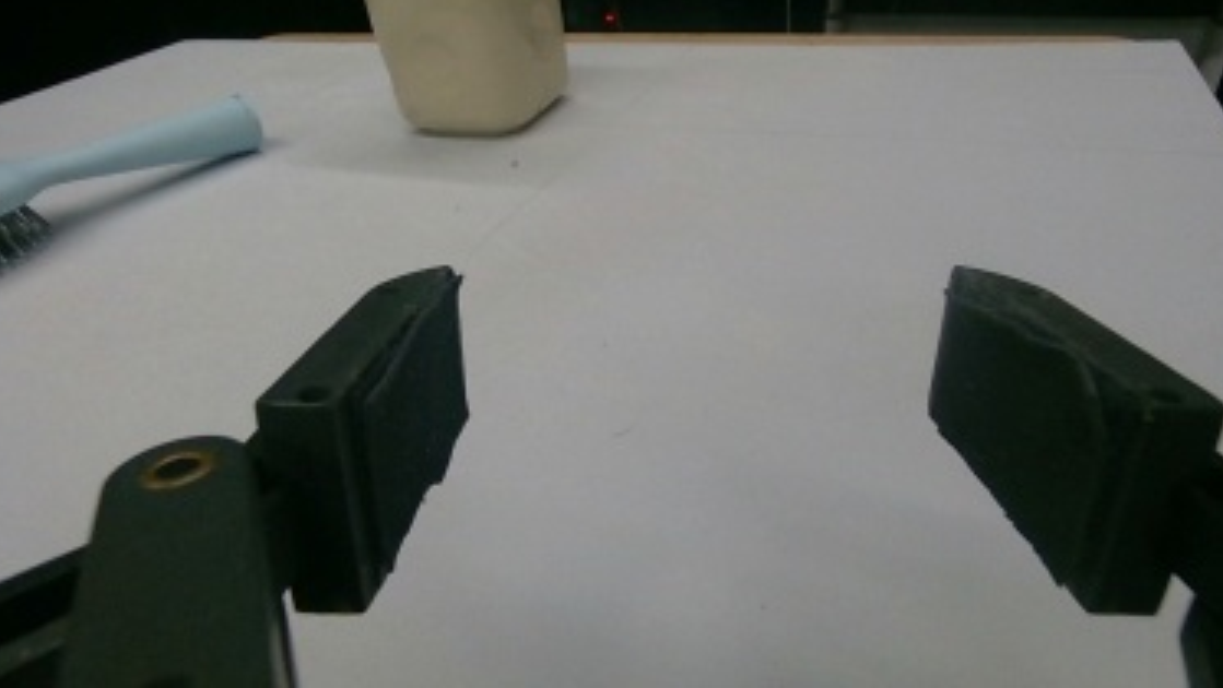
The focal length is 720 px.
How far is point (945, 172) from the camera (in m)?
0.298
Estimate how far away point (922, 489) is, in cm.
16.9
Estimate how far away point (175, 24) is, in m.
1.378
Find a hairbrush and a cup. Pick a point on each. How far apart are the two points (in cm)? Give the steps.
Hairbrush: pixel (96, 155), depth ≈ 34.5 cm
Cup: pixel (460, 14), depth ≈ 34.0 cm
Gap across the image ≈ 19.1 cm
Depth gap = 34.5 − 34.0 = 0.5 cm
Total distance = √(gap across the image² + depth gap²) = √(19.1² + 0.5²) = 19.1 cm
